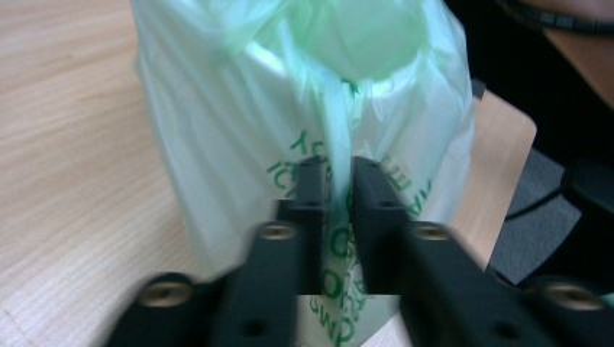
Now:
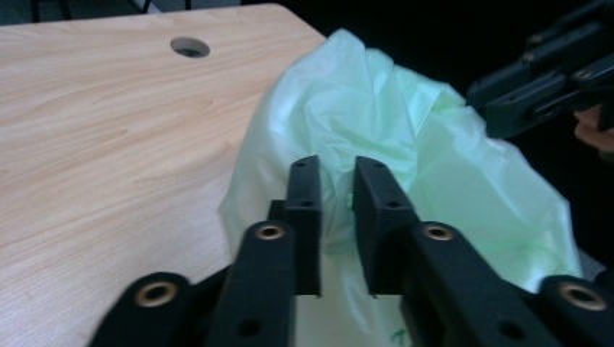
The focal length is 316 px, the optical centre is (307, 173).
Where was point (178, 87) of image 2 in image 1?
[125, 16]
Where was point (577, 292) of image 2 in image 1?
on the gripper
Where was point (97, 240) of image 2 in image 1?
[45, 149]
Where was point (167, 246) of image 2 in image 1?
[116, 151]
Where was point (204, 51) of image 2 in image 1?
out of view
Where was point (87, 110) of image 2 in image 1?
[28, 39]
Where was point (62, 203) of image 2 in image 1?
[7, 119]
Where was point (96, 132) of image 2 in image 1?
[38, 58]
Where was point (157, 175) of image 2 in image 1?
[104, 93]
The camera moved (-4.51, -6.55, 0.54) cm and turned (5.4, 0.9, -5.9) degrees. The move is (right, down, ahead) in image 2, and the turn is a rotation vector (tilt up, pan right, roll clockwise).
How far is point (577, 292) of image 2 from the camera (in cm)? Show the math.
Same point in image 1: it moves with the camera, so can't triangulate
Estimated depth ≈ 5.9 cm
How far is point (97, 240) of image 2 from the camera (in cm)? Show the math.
Same point in image 1: (45, 149)
Lens distortion: small
Corrected for the turn = (45, 149) rotated by (-5.4, -0.9, 5.9) degrees = (41, 151)
Parallax in y = 151 - 240 = -89 px
Pixels from centre = 151 - 173 = -22 px
Depth = (focal length × move down - pixels from centre × move ahead) / parallax = (316 × (-6.55) - (-22) × 0.54) / (-89) = (-2069.8 - (-11.88)) / (-89) = -2057.92 / (-89) = 23.1 cm
